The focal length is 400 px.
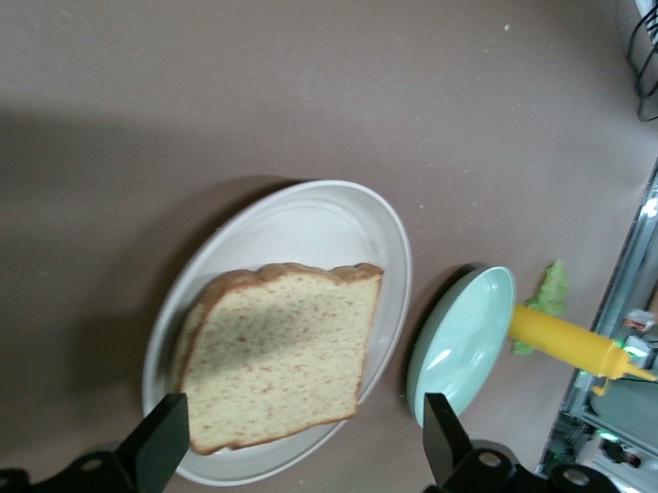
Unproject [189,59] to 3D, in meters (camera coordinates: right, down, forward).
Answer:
(-0.063, -0.085, 0.175)

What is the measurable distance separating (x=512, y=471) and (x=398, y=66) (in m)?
0.247

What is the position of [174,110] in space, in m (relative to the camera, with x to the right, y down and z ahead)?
(-0.071, -0.063, 0.177)

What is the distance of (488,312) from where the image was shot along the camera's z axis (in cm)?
50.7

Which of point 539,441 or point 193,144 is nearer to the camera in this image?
point 193,144

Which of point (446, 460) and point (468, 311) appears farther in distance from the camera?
point (468, 311)

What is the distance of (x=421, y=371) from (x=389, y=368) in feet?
0.102

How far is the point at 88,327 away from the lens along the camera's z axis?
0.180 metres

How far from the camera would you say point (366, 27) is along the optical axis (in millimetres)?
238

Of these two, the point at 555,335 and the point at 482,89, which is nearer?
the point at 482,89

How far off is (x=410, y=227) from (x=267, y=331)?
16.6 centimetres

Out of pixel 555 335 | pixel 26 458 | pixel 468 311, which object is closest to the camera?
pixel 26 458

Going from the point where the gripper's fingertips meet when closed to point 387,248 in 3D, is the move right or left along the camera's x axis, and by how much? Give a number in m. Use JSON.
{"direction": "right", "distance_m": 0.050}

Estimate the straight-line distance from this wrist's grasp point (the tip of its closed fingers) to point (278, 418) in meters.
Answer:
0.111

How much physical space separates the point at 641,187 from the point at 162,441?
1351 millimetres

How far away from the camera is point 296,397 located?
26.7 centimetres

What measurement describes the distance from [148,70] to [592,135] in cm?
68.0

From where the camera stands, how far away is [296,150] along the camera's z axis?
231mm

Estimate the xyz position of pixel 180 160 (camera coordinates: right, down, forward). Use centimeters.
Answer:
(-7.1, -4.2, 18.6)

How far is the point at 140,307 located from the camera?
194 mm

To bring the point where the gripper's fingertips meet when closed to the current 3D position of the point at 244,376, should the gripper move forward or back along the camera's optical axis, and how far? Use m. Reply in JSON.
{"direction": "forward", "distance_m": 0.069}

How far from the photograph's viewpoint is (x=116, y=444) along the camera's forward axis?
201mm

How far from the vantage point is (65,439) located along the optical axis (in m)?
0.188

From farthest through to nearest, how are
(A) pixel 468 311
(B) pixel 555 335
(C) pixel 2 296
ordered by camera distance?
(B) pixel 555 335 > (A) pixel 468 311 > (C) pixel 2 296

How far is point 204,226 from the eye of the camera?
204 millimetres

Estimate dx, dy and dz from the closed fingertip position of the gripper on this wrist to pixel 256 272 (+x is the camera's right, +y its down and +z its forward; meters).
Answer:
(-0.032, -0.050, 0.057)

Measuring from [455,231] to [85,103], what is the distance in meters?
0.333
